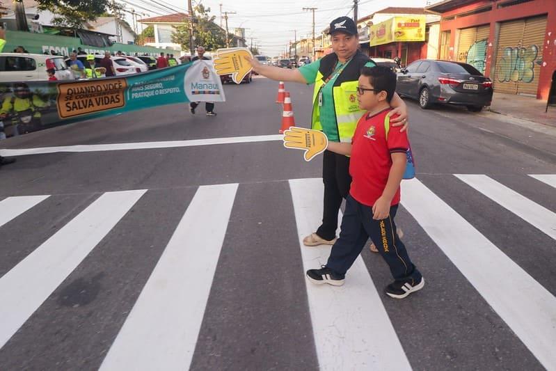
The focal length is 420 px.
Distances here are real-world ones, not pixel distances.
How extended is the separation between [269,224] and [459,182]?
114 inches

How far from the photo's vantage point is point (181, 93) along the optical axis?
435 inches

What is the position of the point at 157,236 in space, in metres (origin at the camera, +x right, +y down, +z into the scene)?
(-1.16, 0.49, 4.05)

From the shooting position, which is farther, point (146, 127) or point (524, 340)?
point (146, 127)

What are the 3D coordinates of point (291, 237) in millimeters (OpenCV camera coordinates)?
(126, 489, 3990)

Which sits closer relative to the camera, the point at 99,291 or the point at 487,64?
the point at 99,291

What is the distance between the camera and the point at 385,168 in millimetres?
2602

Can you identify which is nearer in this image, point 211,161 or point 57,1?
point 211,161

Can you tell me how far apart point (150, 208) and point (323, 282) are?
2.47 meters

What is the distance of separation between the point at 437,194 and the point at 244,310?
3.26m

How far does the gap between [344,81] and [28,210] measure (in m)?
3.95

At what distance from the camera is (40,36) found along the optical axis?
74.7 feet

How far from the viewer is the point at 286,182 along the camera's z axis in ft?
18.6

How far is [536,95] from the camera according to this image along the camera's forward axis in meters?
16.0

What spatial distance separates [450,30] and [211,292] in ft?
79.4

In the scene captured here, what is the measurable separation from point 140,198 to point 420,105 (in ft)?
35.2

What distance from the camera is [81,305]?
116 inches

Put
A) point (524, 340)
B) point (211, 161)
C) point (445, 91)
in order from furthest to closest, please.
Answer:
point (445, 91), point (211, 161), point (524, 340)

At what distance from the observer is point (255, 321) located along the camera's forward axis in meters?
2.74

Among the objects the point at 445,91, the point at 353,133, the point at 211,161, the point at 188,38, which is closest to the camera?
the point at 353,133

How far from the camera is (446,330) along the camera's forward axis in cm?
263

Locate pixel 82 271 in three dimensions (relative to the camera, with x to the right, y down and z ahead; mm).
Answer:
(-1594, 698, 3422)

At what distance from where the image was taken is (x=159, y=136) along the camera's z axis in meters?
8.82
